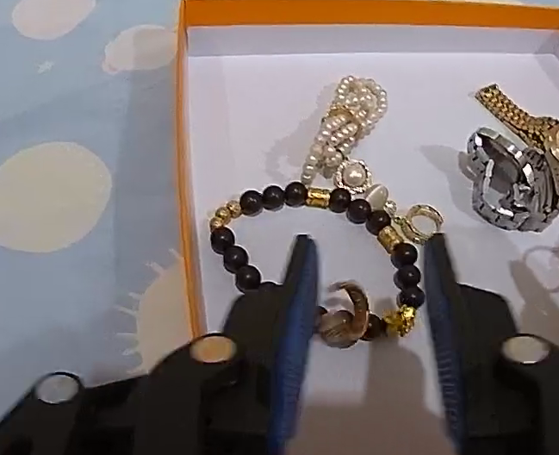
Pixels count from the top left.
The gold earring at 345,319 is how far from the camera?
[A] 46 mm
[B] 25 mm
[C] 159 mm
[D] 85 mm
[C] 159 mm
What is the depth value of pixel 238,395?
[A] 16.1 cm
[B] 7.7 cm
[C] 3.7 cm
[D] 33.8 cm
[B] 7.7 cm
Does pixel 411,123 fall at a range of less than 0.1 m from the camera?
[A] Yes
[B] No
[B] No
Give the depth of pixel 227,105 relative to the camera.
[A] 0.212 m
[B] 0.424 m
[A] 0.212 m
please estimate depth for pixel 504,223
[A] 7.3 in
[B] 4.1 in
[A] 7.3 in
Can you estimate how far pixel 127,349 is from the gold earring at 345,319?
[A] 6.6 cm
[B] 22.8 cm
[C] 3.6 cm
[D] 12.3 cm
[A] 6.6 cm
